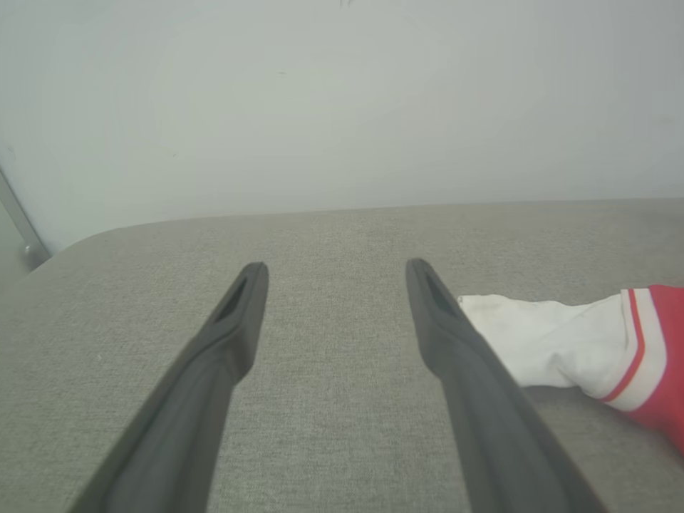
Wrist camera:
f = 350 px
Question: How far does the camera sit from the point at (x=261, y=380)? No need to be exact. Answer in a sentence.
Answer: From the lens, the point at (x=261, y=380) is about 23 cm away.

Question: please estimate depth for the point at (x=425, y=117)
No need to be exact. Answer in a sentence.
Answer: The distance between the lens and the point at (x=425, y=117) is 57 cm.

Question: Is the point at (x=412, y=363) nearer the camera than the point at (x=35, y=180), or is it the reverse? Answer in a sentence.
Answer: Of the two, the point at (x=412, y=363) and the point at (x=35, y=180), the one nearest the camera is the point at (x=412, y=363).

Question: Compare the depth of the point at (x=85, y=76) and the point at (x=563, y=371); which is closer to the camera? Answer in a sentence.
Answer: Of the point at (x=85, y=76) and the point at (x=563, y=371), the one in front from the camera's view is the point at (x=563, y=371).

